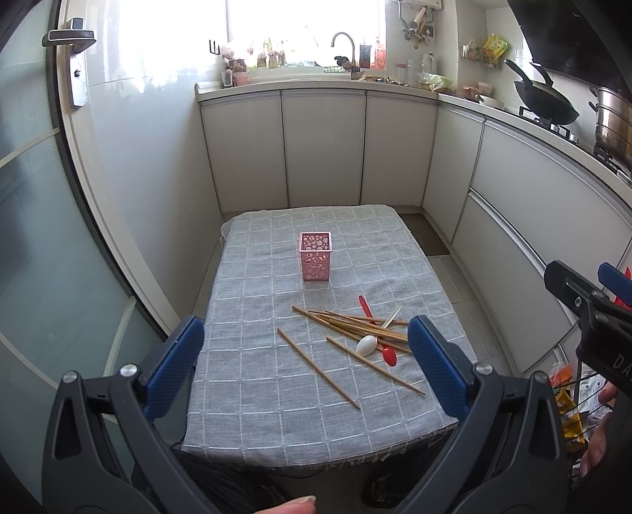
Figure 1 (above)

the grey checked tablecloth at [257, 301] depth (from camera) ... 21.7 inches
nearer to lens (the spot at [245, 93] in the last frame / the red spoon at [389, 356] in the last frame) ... the red spoon at [389, 356] in the last frame
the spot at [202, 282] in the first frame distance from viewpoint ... 39.6 inches
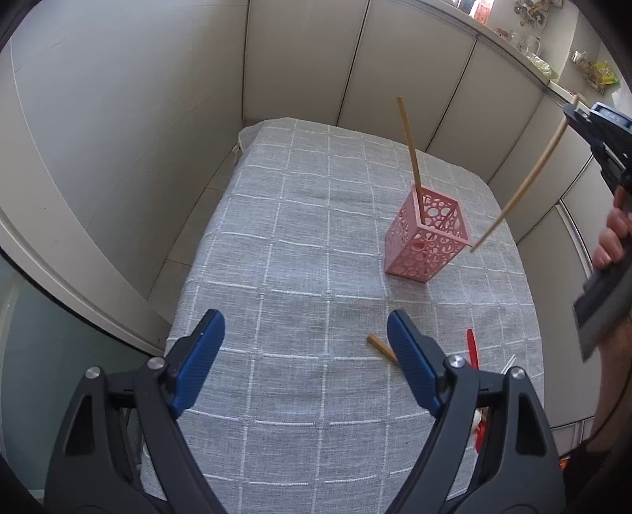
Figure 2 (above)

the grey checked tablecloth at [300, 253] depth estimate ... 11.5 inches
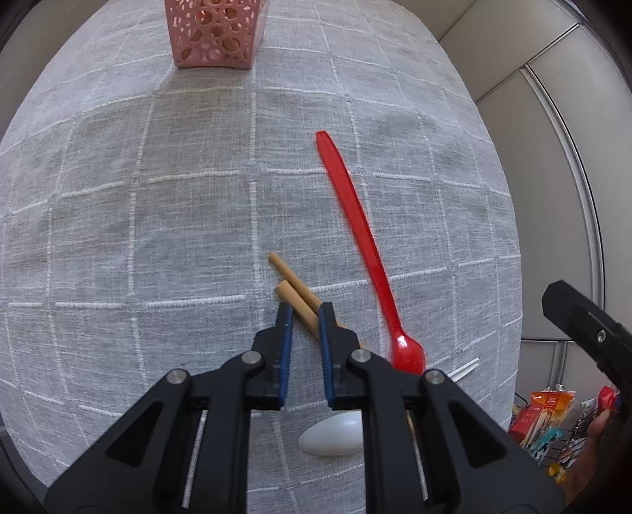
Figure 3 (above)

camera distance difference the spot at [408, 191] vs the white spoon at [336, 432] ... 1.6 inches
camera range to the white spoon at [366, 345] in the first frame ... 17.5 inches
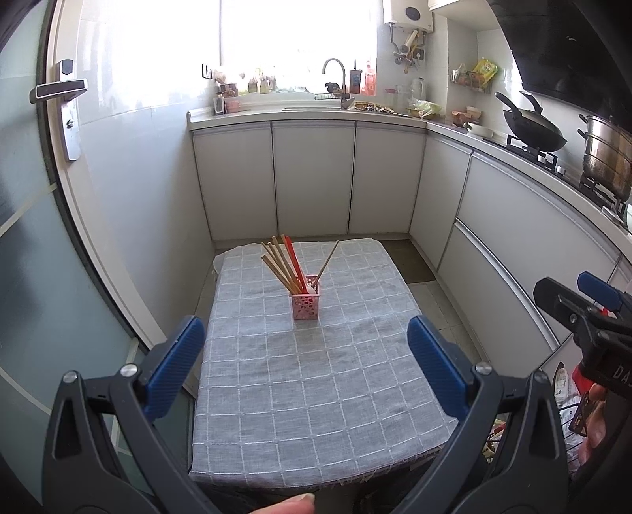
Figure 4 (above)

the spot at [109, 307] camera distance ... 13.4 inches
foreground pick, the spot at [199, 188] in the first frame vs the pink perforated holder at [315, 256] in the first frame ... the pink perforated holder at [315, 256] in the first frame
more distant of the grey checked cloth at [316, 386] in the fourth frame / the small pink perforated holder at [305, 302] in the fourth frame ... the small pink perforated holder
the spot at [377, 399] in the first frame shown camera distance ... 14.4 inches
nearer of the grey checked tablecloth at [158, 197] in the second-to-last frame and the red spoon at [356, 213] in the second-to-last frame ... the grey checked tablecloth
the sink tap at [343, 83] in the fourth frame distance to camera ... 47.2 inches
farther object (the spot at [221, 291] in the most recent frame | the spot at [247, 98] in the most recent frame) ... the spot at [247, 98] in the most recent frame
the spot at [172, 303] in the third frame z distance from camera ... 4.3 inches
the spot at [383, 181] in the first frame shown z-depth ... 48.0 inches
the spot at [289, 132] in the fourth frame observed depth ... 40.1 inches
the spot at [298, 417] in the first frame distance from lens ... 13.7 inches
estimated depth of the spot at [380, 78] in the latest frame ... 50.9 inches
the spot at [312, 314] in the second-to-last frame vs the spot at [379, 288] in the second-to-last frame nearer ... the spot at [312, 314] in the second-to-last frame
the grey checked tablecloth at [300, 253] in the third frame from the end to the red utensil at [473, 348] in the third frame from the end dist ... 10.4 inches
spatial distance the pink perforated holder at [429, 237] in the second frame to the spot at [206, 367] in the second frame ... 9.1 inches
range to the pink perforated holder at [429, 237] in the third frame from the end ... 9.1 inches
